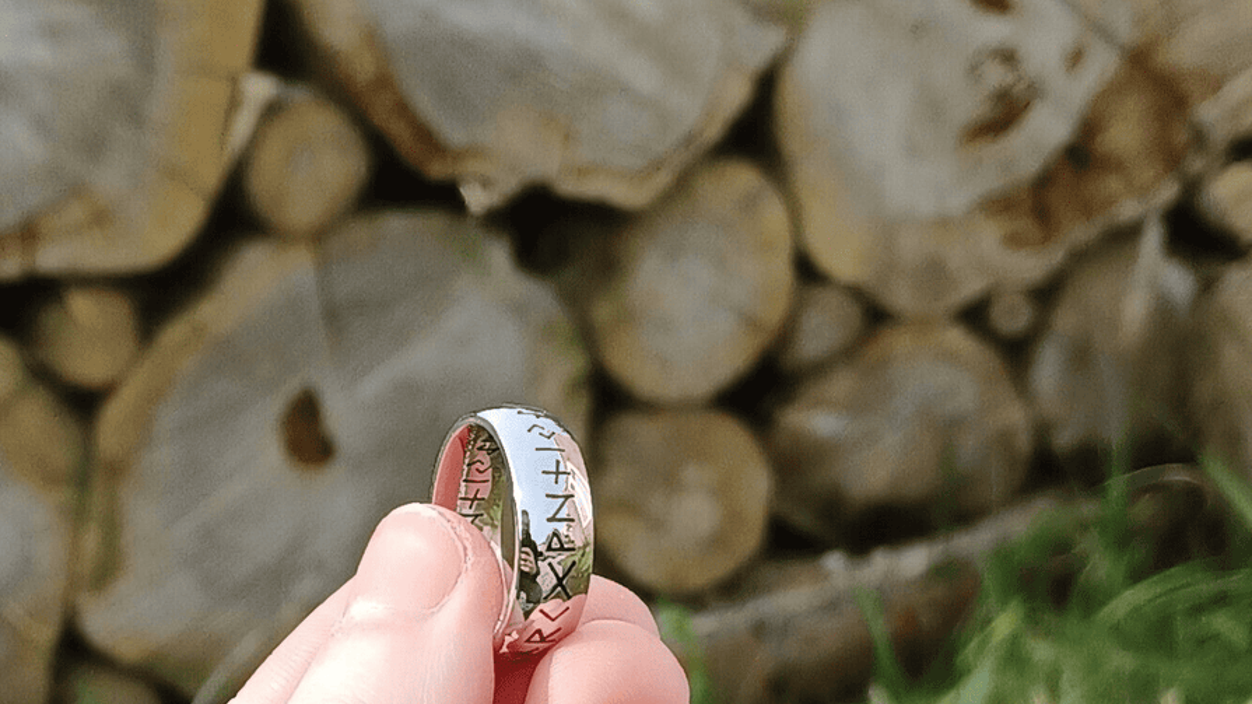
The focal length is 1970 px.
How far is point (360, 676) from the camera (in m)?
0.151
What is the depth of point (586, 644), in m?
0.166
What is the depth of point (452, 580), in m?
0.159
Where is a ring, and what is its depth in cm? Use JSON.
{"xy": [523, 517], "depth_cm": 16.7}
